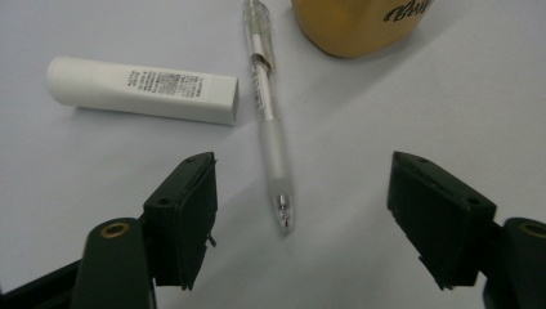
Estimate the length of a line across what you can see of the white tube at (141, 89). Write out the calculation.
Actual size ~ 2.3 cm
Edges: (139, 113), (144, 67)
Apparent size = sqrt((144 - 139)**2 + (113 - 67)**2) = 46 px
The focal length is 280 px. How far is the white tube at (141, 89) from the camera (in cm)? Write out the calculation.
Distance from the camera = focal length * actual size / apparent size = 280 * 2.3 / 46 = 14.0 cm
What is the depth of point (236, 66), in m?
0.17
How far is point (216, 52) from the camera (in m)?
0.17
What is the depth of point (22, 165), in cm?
13.8
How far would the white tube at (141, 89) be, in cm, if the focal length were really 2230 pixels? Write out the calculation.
Distance from the camera = focal length * actual size / apparent size = 2230 * 2.3 / 46 = 111.5 cm
